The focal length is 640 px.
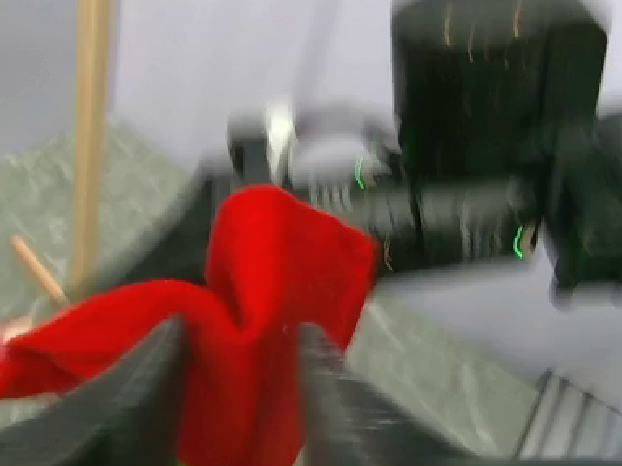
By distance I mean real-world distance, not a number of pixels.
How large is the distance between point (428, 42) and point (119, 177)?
26.92 inches

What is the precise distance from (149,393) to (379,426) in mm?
36

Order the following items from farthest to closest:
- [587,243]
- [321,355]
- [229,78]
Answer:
[229,78] > [587,243] > [321,355]

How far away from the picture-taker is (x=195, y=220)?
267 millimetres

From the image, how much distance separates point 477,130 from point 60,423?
186mm

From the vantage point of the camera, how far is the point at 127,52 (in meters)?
0.89

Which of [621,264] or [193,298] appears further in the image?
[621,264]

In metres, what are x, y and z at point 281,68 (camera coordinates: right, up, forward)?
(-0.037, 0.198, 0.776)

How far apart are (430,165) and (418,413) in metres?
0.47

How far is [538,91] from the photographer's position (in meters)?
0.23

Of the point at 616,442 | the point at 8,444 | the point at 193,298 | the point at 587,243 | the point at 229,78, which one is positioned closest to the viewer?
the point at 8,444

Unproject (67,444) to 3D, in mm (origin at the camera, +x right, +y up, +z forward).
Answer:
(-30, -26, 75)

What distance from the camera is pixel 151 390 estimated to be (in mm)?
98

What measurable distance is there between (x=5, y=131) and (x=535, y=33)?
2.429 ft

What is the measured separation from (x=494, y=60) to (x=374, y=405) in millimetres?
151

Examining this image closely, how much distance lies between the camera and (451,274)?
0.27m

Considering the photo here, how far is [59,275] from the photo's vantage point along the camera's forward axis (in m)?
0.67

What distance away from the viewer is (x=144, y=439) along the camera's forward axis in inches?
3.64

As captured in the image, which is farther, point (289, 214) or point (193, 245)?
point (193, 245)

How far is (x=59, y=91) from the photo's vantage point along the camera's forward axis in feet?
2.74

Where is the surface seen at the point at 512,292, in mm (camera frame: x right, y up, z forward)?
(234, -69, 753)

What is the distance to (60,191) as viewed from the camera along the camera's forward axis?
77.6cm

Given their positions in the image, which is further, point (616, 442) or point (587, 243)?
point (616, 442)
